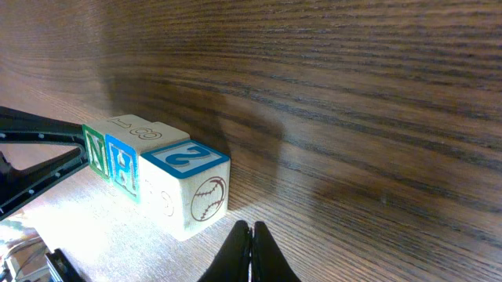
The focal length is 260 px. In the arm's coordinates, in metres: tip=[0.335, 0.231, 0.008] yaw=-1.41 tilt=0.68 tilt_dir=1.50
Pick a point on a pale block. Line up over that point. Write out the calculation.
Pale block: at (185, 168)
Where the gripper would land: (275, 212)
Error right in the picture ≈ -0.028 m
Error up in the picture ≈ 0.020 m
Picture right, in the arm's axes = (cos(yaw), sin(yaw)) = (cos(-1.41), sin(-1.41)) = (0.160, -0.987)
Picture up, in the arm's axes = (-sin(yaw), cos(yaw)) = (0.987, 0.160)
Move = error right × picture right + error up × picture up = -0.028 × (0.160, -0.987) + 0.020 × (0.987, 0.160) = (0.015, 0.031) m
New position = tip + move = (0.335, 0.231) + (0.015, 0.031) = (0.350, 0.262) m
Distance to move = √(0.015² + 0.031²) = 0.034 m
Already lined up (within 0.02 m)? 0.034 ≥ 0.02, so no
